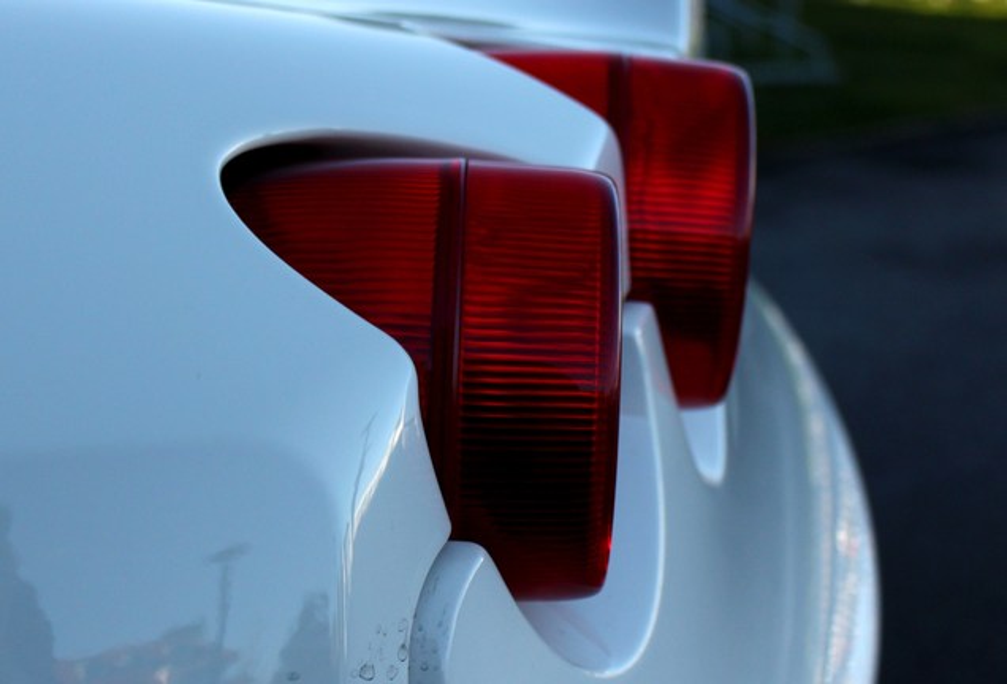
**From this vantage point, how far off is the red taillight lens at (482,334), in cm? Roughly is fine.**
Approx. 79 cm

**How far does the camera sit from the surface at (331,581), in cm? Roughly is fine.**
Approx. 71 cm

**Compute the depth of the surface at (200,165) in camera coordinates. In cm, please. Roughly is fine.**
Approx. 77 cm

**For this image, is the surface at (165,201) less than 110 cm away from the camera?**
Yes

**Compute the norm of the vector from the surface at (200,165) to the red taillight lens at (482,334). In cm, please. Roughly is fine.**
Approx. 11 cm

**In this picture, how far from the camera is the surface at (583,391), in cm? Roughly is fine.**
Approx. 80 cm

